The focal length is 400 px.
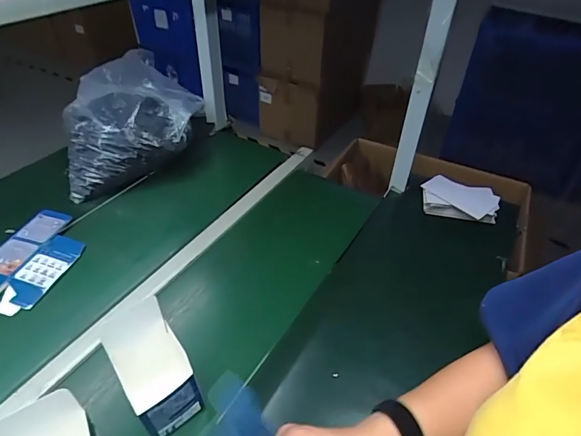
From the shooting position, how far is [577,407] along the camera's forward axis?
0.21 meters

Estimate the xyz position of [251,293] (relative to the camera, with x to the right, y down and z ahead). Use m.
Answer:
(-0.090, 0.172, 0.907)

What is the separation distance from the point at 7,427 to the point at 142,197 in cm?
65.6

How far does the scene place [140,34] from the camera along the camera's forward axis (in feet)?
7.68

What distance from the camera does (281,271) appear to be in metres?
0.96

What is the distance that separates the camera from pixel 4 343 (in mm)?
674

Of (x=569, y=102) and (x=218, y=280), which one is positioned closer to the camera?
(x=218, y=280)

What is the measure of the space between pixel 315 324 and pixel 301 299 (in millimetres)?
260

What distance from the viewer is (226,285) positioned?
34.38 inches

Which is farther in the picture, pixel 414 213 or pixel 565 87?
pixel 565 87

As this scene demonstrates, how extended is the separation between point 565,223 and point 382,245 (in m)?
1.68

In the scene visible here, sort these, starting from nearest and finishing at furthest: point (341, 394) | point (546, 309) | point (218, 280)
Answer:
1. point (546, 309)
2. point (341, 394)
3. point (218, 280)

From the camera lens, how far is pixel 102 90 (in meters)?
1.03

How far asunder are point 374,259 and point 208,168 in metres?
0.56

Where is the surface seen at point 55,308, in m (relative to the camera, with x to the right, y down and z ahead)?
(-0.433, 0.167, 0.730)

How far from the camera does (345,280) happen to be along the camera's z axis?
0.79 m

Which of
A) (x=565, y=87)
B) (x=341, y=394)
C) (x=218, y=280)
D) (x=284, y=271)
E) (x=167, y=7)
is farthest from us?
(x=167, y=7)

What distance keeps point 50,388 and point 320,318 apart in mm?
440

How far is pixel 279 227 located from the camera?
993mm

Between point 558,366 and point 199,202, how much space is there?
3.242ft

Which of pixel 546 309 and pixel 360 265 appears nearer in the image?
pixel 546 309

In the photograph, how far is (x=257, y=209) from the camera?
3.139ft

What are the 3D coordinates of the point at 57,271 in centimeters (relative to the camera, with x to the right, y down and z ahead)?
(-44.1, 10.1, 74.8)
